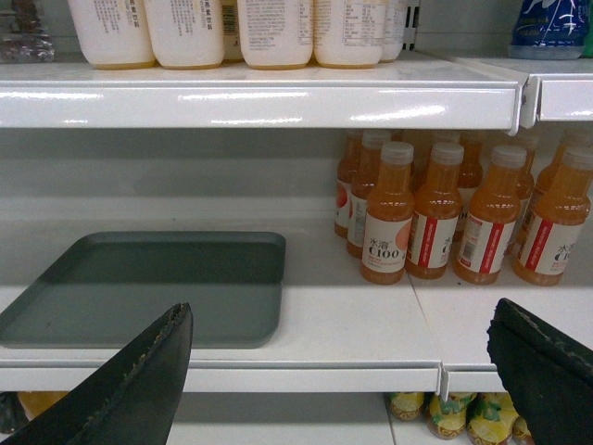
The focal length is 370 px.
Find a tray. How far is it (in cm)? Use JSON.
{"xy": [67, 311], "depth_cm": 47.7}
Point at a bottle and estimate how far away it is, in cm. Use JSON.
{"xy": [495, 206], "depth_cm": 48.3}
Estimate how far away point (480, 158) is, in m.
0.556
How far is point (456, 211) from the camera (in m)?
0.497
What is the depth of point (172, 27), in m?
0.307
